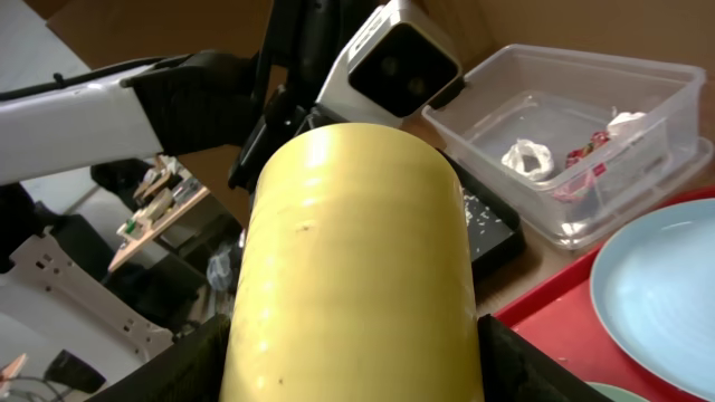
(1) To move the red tray at (550, 316) farther from the middle of the picture, which way would it have to go, right or left?
Solution: right
(2) If this image were split down the middle into two tiles, which tile would hold the plate at (654, 267), left or right?
Solution: right
(3) If the two vertical halves of the frame changed places, would the plate at (654, 267) be found to the right of the centre line?
Solution: no
